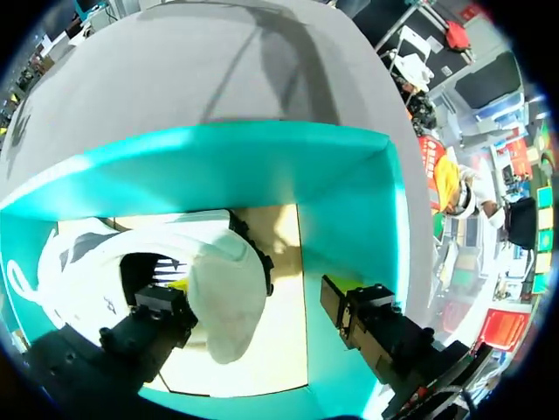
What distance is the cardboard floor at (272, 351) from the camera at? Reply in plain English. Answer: The distance from the camera to the cardboard floor at (272, 351) is 177 millimetres.
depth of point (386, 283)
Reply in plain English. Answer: In camera coordinates, point (386, 283) has a depth of 71 millimetres.
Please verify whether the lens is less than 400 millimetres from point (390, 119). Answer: yes
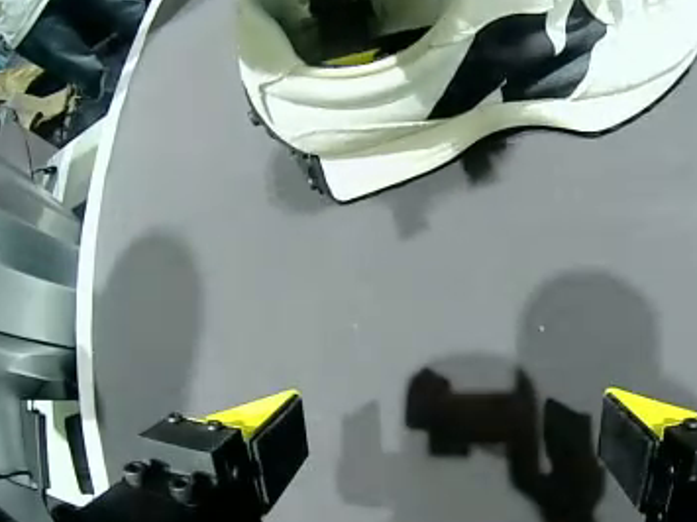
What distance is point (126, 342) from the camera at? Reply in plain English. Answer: The distance from the camera to point (126, 342) is 297 millimetres.
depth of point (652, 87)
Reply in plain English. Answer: In camera coordinates, point (652, 87) has a depth of 175 millimetres.
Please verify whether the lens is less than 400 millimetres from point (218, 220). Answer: yes
